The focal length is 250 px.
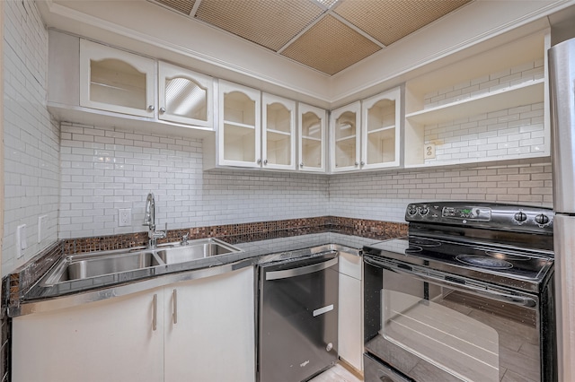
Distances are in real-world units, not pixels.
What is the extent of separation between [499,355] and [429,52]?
1.68 metres

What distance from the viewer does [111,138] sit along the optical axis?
5.40 ft

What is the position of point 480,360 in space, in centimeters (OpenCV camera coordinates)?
(85, 75, 111)

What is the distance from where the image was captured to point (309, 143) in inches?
91.3

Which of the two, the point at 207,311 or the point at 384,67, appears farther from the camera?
the point at 384,67

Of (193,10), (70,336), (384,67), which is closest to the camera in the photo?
(70,336)

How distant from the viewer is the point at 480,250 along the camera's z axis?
1.47 metres

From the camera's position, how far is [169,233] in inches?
72.4

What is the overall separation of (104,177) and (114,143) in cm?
23

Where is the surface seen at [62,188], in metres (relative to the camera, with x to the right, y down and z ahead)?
(-1.33, -0.01, 1.49)

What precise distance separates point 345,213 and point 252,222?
1.02m

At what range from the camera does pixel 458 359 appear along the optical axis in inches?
46.4

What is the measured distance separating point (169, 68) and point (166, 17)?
275 millimetres

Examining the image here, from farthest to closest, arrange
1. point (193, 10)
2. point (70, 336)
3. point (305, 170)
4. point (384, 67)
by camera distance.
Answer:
point (305, 170), point (384, 67), point (193, 10), point (70, 336)

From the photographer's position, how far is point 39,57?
1.15m

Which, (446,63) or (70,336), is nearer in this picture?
(70,336)

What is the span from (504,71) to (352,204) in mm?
1524

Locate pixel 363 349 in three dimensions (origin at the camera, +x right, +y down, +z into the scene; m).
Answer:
(0.49, 1.02, 1.61)

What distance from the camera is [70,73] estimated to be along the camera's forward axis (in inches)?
51.3

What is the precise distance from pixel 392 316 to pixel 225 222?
1392mm

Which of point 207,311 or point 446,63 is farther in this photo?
point 446,63

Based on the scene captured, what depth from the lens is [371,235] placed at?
7.00ft

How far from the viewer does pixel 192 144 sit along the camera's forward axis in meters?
1.97
